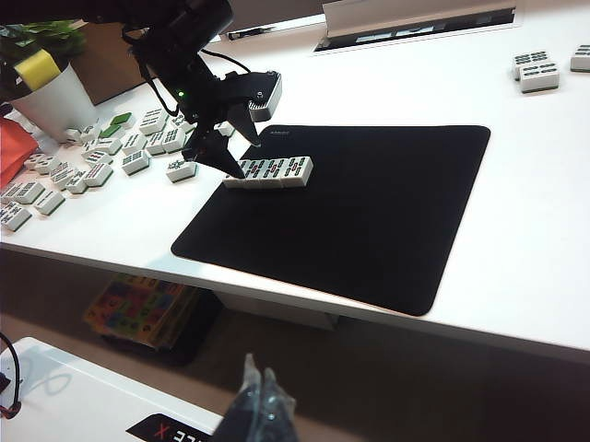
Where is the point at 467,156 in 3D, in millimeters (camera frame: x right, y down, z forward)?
(206, -78, 516)

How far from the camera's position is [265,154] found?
67.3 centimetres

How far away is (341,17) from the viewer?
89.1 centimetres

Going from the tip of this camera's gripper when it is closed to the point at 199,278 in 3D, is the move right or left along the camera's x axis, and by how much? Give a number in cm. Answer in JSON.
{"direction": "left", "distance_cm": 12.0}

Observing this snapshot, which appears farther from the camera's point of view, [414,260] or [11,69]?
[11,69]

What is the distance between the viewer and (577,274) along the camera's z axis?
37.2 centimetres

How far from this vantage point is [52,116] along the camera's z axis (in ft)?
3.035

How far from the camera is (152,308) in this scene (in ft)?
4.131

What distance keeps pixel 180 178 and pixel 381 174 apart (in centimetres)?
34.7

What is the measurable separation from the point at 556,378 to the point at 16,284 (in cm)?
207.8

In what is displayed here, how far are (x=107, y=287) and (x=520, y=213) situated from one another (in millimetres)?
1310

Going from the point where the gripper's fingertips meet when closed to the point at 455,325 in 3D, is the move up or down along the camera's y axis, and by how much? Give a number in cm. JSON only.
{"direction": "down", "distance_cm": 5.8}

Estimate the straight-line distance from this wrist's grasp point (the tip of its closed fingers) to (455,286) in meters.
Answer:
0.348

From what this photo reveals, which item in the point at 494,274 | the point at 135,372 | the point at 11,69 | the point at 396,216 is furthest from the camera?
the point at 135,372

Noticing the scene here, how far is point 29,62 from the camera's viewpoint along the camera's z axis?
861 mm

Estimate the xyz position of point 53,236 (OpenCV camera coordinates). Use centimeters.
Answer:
(-42.2, 2.8, 72.2)

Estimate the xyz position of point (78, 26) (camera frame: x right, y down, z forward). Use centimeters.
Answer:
(-50.8, -44.4, 96.4)

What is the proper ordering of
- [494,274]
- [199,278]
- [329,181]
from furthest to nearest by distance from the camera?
1. [329,181]
2. [199,278]
3. [494,274]

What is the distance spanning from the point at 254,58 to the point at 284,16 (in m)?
0.127

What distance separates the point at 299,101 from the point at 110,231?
39.1 cm

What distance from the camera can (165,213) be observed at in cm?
65.9

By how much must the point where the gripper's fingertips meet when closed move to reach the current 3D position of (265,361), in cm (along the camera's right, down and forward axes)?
(-9.2, 36.8, 110.3)

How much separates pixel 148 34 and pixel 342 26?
1.822ft

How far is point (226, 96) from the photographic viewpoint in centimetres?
50.0

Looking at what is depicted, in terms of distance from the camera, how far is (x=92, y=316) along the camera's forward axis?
132.4 centimetres

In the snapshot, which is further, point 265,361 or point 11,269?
point 11,269

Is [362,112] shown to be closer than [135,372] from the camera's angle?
Yes
